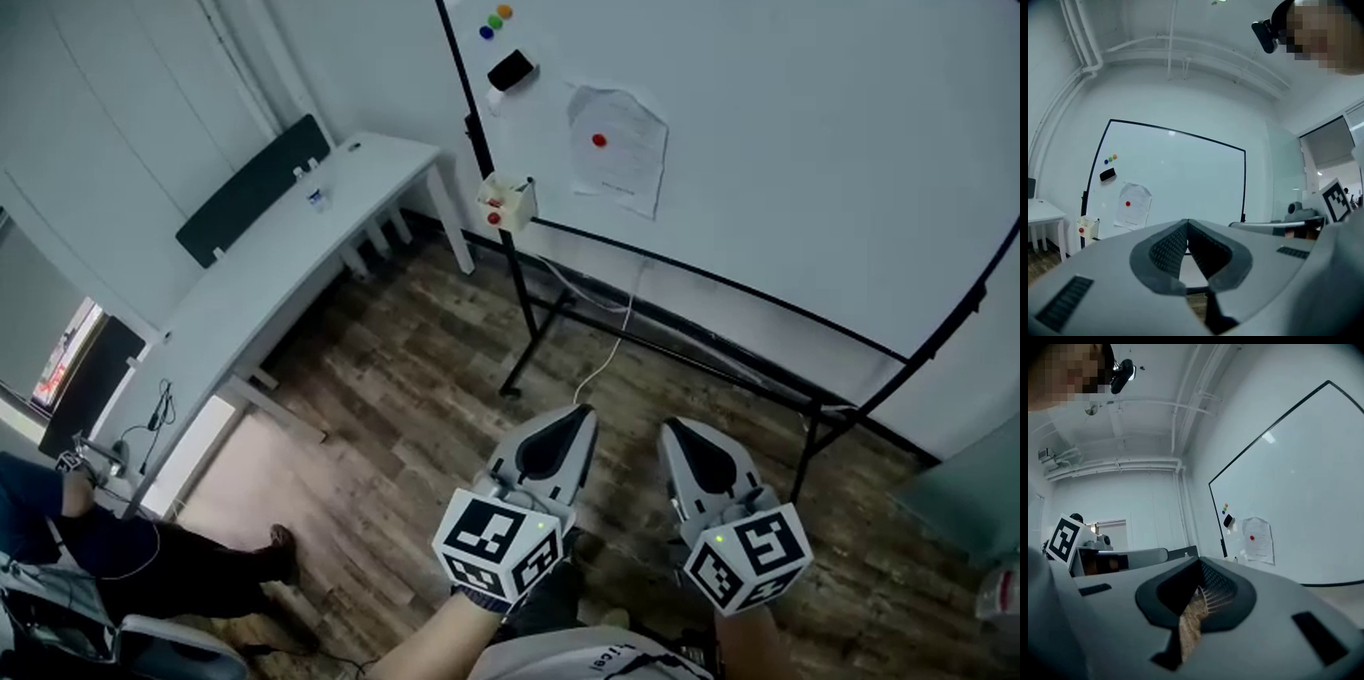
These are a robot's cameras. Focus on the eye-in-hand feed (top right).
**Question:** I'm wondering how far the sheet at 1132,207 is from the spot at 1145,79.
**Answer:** Roughly 182.2 cm.

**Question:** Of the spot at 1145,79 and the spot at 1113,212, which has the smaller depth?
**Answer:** The spot at 1113,212.

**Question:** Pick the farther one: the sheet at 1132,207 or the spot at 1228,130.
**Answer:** The spot at 1228,130.

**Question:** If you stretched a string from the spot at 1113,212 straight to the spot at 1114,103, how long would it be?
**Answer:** Roughly 138.9 cm.

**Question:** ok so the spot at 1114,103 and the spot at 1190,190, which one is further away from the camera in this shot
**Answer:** The spot at 1114,103.

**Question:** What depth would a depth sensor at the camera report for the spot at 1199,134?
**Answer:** Roughly 115.8 cm.

